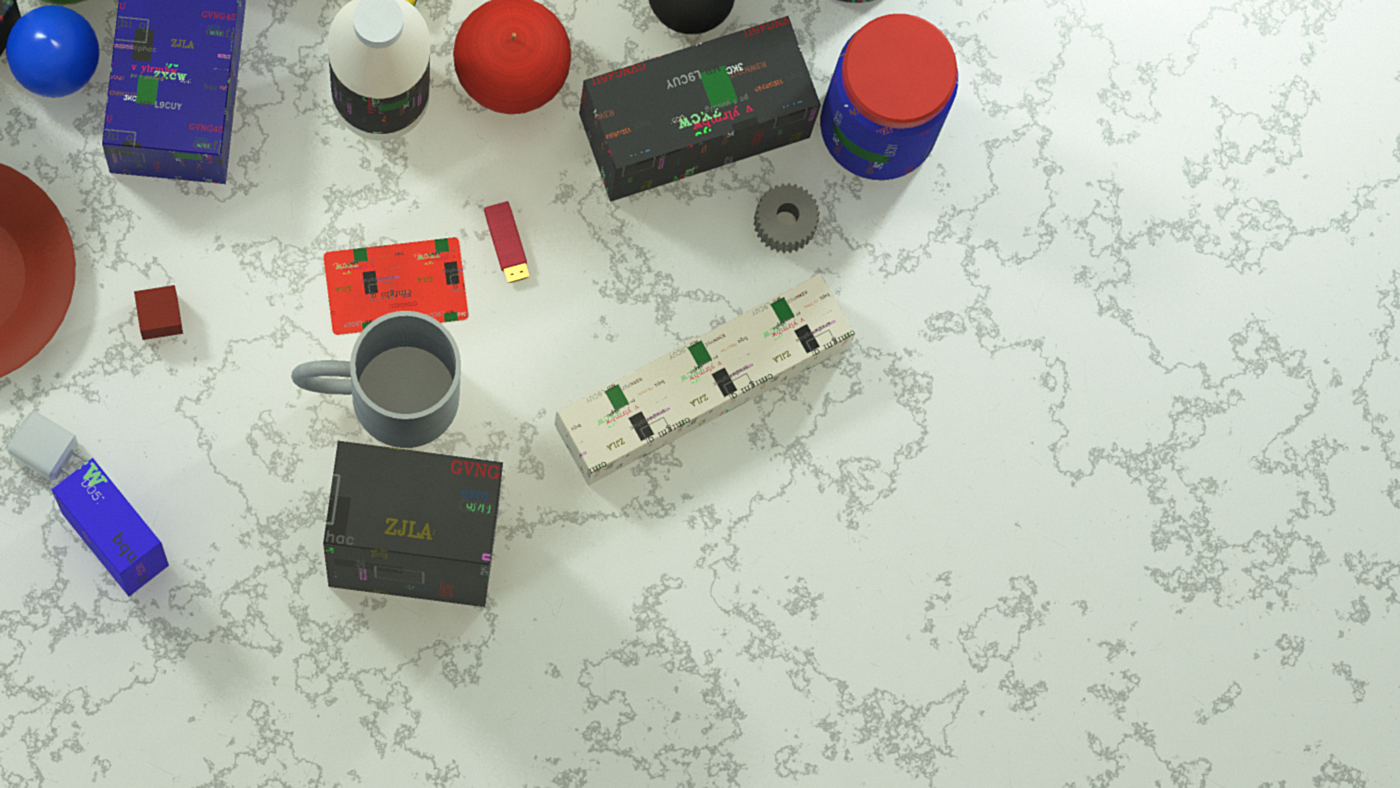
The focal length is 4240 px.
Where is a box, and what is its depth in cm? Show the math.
Location: (411, 523)
Edges: (327, 512), (494, 534)
Apparent span = √((494 − 327)² + (534 − 512)²) = 168 px
Actual span ≈ 9.9 cm
Distance from the camera = focal length × actual span ÷ apparent span = 4240 × 9.9 ÷ 168 = 249.9 cm
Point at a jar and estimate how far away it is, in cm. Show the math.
Location: (889, 96)
Edges: (833, 74), (945, 119)
Apparent span = √((945 − 833)² + (119 − 74)²) = 121 px
Actual span ≈ 7.3 cm
Distance from the camera = focal length × actual span ÷ apparent span = 4240 × 7.3 ÷ 121 = 255.8 cm
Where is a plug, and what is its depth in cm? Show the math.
Location: (506, 241)
Edges: (495, 204), (518, 280)
Apparent span = √((518 − 495)² + (280 − 204)²) = 79 px
Actual span ≈ 5.0 cm
Distance from the camera = focal length × actual span ÷ apparent span = 4240 × 5.0 ÷ 79 = 268.4 cm
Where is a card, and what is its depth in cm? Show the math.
Location: (395, 283)
Edges: (328, 293), (463, 277)
Apparent span = √((463 − 328)² + (293 − 277)²) = 136 px
Actual span ≈ 8.5 cm
Distance from the camera = focal length × actual span ÷ apparent span = 4240 × 8.5 ÷ 136 = 265.0 cm
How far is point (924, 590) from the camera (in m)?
2.65
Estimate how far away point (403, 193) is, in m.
2.68
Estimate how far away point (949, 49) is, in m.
2.59
